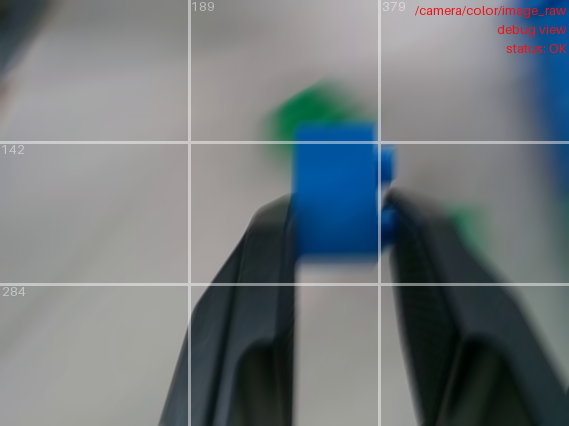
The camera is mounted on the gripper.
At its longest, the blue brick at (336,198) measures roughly 3 centimetres.
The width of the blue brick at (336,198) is 2 centimetres.
